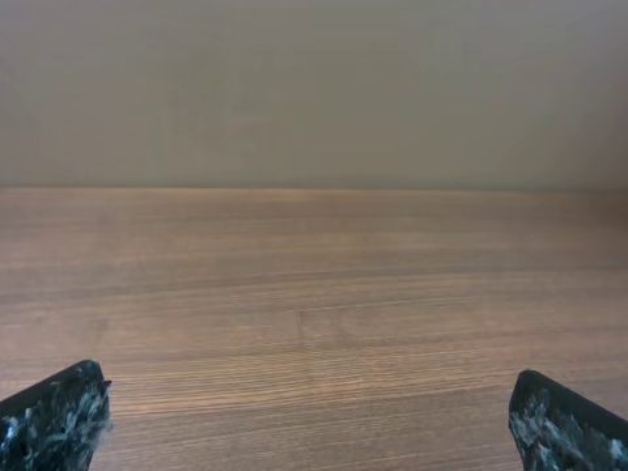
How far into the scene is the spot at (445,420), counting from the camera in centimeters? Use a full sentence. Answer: The camera's distance to the spot at (445,420) comes out to 29.8 centimeters.
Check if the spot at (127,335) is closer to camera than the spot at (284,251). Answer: yes
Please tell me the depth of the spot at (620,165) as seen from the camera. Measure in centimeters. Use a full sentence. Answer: The spot at (620,165) sits 73.9 centimeters from the camera.
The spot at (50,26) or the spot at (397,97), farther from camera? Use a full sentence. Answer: Of the spot at (50,26) and the spot at (397,97), the camera is farther from the spot at (397,97).
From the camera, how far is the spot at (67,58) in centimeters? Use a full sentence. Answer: Measured from the camera, the spot at (67,58) is 50.7 centimeters away.
